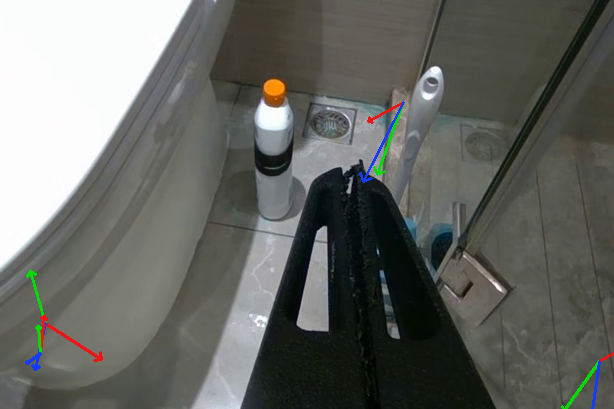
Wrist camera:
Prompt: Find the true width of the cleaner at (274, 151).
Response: In reality, the cleaner at (274, 151) is 59 mm wide.

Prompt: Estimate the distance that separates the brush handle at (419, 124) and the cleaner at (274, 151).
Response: The actual distance between the brush handle at (419, 124) and the cleaner at (274, 151) is close to 294 mm.

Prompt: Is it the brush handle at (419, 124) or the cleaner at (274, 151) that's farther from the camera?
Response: Of the pair the brush handle at (419, 124) and the cleaner at (274, 151), the one farther out is the cleaner.

